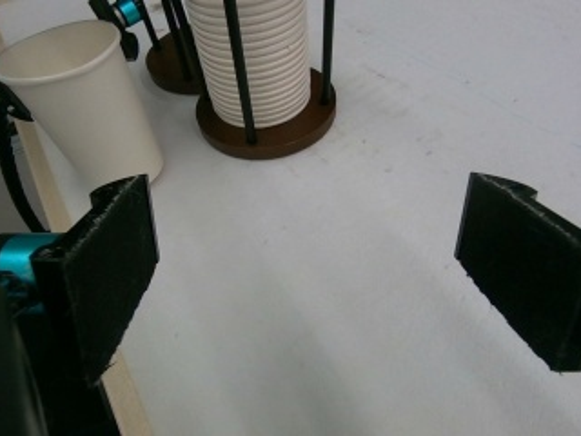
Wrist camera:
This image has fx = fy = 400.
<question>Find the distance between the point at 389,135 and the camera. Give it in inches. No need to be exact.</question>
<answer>Its depth is about 11 inches.</answer>
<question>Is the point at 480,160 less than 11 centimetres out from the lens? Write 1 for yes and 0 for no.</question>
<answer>0</answer>
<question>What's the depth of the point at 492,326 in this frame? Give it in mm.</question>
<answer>About 193 millimetres from the camera.</answer>
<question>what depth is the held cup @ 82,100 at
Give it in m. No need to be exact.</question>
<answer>Its depth is about 0.20 metres.</answer>
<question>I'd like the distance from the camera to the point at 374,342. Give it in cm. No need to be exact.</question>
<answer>That's 19 centimetres.</answer>
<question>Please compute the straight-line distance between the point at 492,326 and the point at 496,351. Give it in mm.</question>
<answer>About 12 millimetres apart.</answer>
